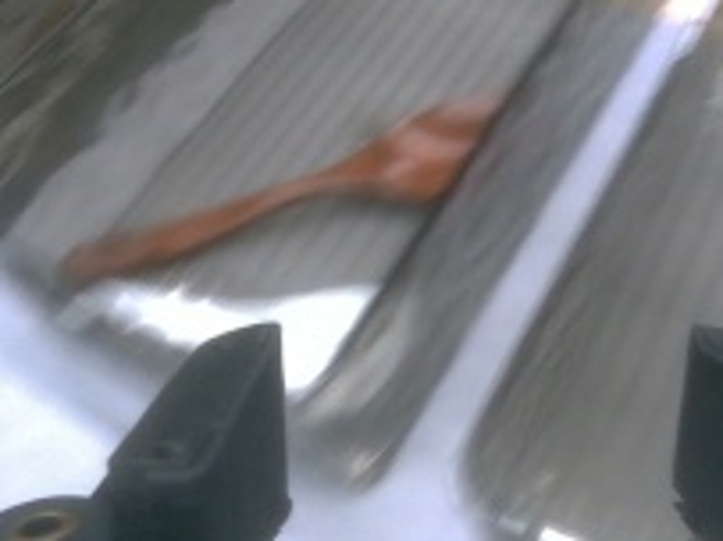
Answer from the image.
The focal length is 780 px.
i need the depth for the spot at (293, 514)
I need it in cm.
around 23.9 centimeters
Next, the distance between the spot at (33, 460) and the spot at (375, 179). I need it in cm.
around 15.4 centimeters
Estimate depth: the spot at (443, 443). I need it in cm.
around 24.3 centimeters
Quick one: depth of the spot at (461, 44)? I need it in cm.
around 33.7 centimeters
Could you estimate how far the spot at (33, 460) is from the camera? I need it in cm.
around 26.6 centimeters
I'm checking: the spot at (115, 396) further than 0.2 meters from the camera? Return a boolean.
true
